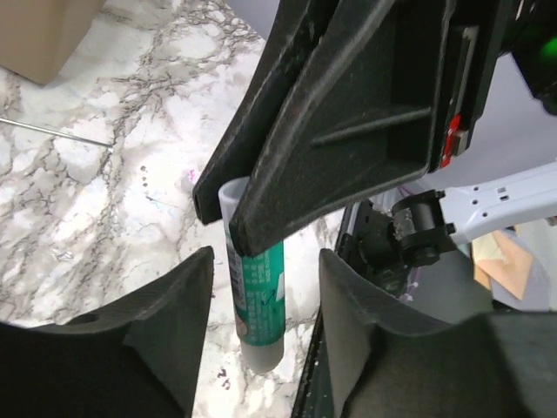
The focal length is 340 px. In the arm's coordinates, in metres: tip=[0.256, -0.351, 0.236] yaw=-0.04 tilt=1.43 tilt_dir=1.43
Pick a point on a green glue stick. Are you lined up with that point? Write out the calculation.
Green glue stick: at (258, 276)
Spot straight below the gripper: (266, 256)
Offset right in the image ~ -0.018 m
Offset up in the image ~ -0.020 m
Image right, in the arm's axes = (cos(yaw), sin(yaw)) = (cos(-0.04), sin(-0.04)) = (0.999, -0.040)
Image up, in the arm's axes = (-sin(yaw), cos(yaw)) = (0.040, 0.999)
Move = offset right * image right + offset up * image up = -0.018 * (0.999, -0.040) + (-0.020) * (0.040, 0.999) = (-0.019, -0.019) m
Target = tip + move = (0.256, -0.351) + (-0.019, -0.019) = (0.237, -0.370) m
Length of the move = sqrt((-0.019)**2 + (-0.019)**2) = 0.027 m
Lined up (within 0.02 m)? 0.027 >= 0.02, so no
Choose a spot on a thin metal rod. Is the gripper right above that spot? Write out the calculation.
Thin metal rod: at (4, 121)
Spot straight below the gripper: (266, 256)
Offset right in the image ~ -0.155 m
Offset up in the image ~ 0.170 m
Image right, in the arm's axes = (cos(yaw), sin(yaw)) = (cos(-0.04), sin(-0.04)) = (0.999, -0.040)
Image up, in the arm's axes = (-sin(yaw), cos(yaw)) = (0.040, 0.999)
Move = offset right * image right + offset up * image up = -0.155 * (0.999, -0.040) + 0.170 * (0.040, 0.999) = (-0.148, 0.176) m
Target = tip + move = (0.256, -0.351) + (-0.148, 0.176) = (0.108, -0.175) m
Length of the move = sqrt((-0.148)**2 + 0.176**2) = 0.230 m
Lined up (within 0.02 m)? 0.230 >= 0.02, so no
